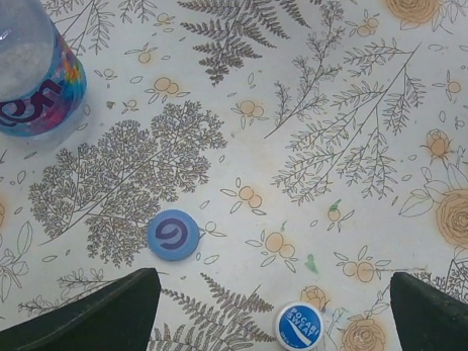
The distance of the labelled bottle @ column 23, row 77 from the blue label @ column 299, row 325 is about 0.191 meters.
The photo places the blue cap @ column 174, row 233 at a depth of 0.240 meters.
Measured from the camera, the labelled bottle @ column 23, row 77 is 0.189 meters away.
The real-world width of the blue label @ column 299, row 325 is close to 0.024 meters.
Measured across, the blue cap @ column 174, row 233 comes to 0.030 meters.
